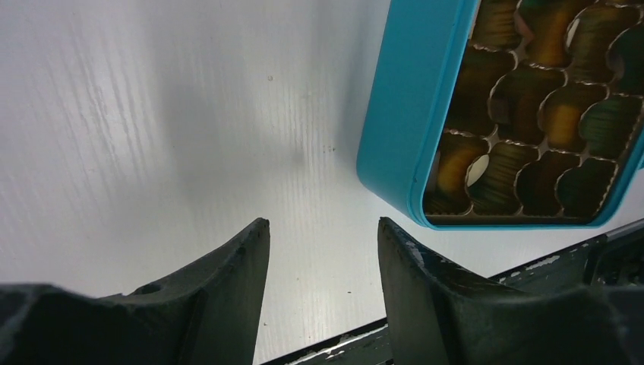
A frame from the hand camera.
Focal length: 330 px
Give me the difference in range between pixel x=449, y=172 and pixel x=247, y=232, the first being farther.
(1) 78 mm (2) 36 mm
(1)
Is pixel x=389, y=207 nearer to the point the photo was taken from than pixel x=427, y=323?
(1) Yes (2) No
(2)
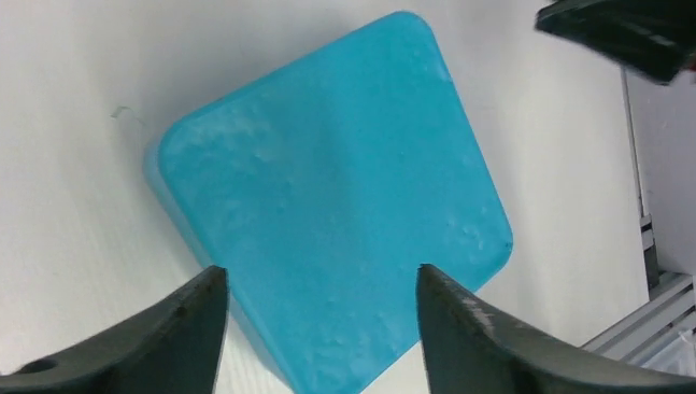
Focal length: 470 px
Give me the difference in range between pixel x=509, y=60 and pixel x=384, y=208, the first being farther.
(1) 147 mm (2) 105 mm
(1)
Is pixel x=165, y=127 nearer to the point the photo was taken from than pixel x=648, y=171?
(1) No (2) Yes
(2)
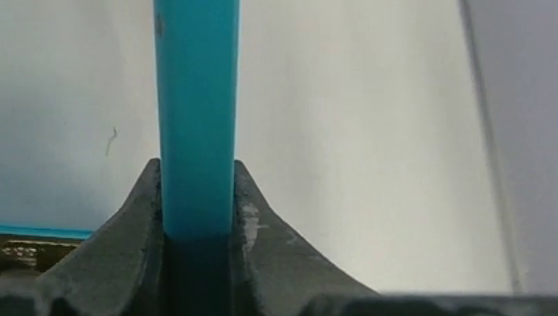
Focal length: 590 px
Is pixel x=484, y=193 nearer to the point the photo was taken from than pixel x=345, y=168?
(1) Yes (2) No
(2)
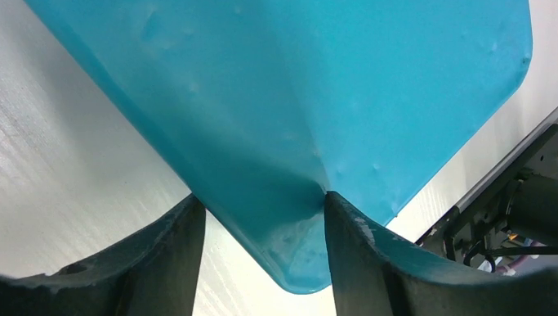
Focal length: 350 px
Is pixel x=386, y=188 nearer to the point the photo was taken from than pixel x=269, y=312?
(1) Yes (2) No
(1)
